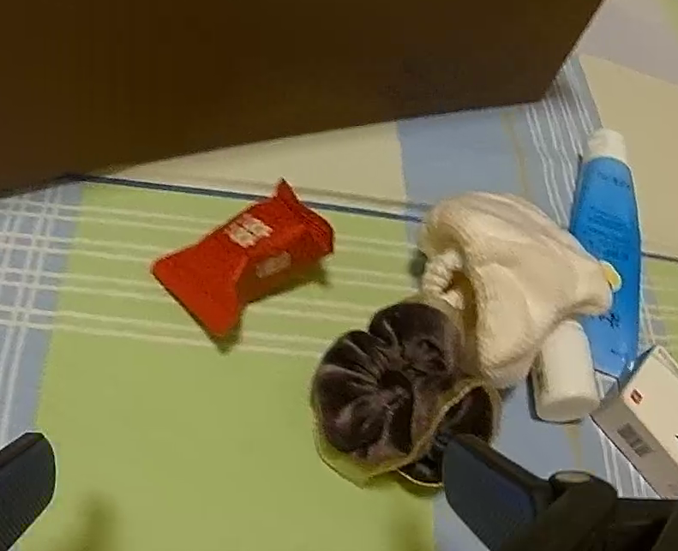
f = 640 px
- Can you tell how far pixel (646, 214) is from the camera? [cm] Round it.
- approx. 36 centimeters
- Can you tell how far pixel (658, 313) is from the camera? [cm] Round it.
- approx. 32 centimeters
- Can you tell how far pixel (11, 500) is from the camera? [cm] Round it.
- approx. 10 centimeters
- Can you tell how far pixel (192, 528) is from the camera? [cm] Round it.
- approx. 20 centimeters
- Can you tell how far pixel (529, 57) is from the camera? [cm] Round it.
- approx. 33 centimeters
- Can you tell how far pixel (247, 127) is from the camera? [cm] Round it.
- approx. 29 centimeters
